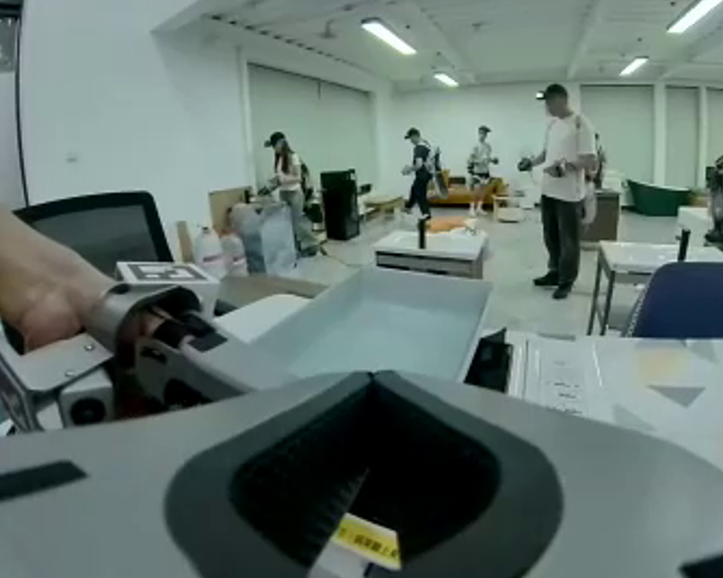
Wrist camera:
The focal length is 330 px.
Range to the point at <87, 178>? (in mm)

about 2166 mm

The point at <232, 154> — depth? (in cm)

about 332.0 cm

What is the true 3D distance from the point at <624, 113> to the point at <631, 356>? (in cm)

about 614.6 cm

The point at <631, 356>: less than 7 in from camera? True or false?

false

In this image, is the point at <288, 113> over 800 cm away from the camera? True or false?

false

